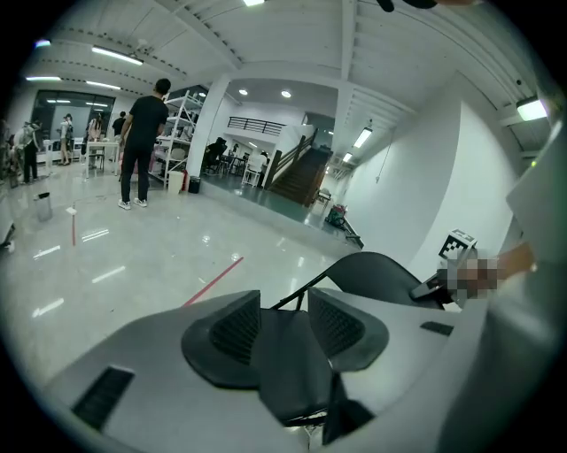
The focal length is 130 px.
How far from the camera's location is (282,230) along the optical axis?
87.76 inches

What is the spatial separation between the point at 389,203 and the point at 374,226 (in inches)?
16.49

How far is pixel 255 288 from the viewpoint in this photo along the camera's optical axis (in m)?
1.011

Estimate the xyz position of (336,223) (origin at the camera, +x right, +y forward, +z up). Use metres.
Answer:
(1.126, 2.859, 0.010)

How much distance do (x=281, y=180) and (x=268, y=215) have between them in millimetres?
2761

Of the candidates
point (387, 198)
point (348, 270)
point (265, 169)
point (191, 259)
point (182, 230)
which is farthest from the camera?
point (265, 169)

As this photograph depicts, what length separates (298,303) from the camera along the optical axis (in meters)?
0.522

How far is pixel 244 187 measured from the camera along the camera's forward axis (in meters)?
3.332

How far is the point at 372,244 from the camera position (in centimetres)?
173.3

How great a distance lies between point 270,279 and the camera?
1.176m

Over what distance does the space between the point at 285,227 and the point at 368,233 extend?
1390 mm

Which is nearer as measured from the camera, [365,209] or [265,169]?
[365,209]

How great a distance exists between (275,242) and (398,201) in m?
1.765

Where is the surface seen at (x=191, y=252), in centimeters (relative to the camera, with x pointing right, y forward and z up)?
(-86.2, 107.8, -26.6)

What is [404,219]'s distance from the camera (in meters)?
1.212

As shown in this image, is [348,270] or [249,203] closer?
[348,270]

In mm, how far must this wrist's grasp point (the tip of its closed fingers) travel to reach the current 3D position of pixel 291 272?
1349

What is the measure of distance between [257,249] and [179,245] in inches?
32.50

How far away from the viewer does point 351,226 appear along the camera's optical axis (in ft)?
10.048

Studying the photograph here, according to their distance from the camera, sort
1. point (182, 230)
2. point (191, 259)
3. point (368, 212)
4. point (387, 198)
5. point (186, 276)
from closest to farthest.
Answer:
1. point (186, 276)
2. point (191, 259)
3. point (182, 230)
4. point (387, 198)
5. point (368, 212)

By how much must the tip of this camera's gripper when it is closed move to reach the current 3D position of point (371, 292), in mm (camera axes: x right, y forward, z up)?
(245, 218, -148)

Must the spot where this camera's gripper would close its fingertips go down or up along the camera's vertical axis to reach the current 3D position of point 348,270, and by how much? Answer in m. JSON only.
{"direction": "down", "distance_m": 0.107}

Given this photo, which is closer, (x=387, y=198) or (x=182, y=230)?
(x=182, y=230)

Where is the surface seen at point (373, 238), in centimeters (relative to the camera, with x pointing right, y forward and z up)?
(131.4, 178.8, -21.9)

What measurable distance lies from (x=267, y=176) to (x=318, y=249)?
279.4 cm

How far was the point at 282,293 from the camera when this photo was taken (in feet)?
3.492

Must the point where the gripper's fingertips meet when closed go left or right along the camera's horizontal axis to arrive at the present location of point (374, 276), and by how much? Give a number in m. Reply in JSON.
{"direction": "right", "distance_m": 0.263}
